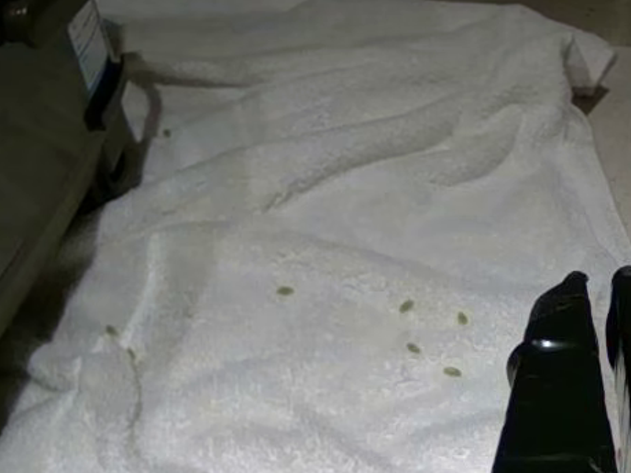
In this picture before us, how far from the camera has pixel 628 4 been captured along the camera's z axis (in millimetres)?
663

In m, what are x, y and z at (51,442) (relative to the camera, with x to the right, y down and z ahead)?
(-0.106, 0.086, 0.396)

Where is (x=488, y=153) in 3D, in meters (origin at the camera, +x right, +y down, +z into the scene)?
(0.105, -0.051, 0.540)

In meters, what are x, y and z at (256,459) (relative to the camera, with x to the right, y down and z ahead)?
(-0.024, 0.093, 0.378)

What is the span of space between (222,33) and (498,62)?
18.8 cm

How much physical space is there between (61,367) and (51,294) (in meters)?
0.049

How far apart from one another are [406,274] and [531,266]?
2.60 inches

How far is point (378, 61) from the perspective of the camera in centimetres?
60.2

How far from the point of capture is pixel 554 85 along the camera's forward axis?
57.9 cm

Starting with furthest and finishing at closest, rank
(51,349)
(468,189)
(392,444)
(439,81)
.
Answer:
(439,81) → (468,189) → (51,349) → (392,444)

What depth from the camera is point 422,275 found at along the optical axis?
0.457 m

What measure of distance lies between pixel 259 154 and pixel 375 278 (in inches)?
4.63

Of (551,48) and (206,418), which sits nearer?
(206,418)

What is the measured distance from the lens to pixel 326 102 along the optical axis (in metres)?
0.579

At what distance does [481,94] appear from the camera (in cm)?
58.0

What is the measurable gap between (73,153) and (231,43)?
216 millimetres

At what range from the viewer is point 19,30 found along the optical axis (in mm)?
393

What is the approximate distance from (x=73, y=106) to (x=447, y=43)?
26.4cm

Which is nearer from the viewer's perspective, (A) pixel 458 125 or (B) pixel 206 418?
(B) pixel 206 418

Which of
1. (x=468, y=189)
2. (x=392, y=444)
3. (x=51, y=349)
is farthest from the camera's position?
(x=468, y=189)

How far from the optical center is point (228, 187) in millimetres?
519

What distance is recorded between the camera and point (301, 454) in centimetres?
37.7
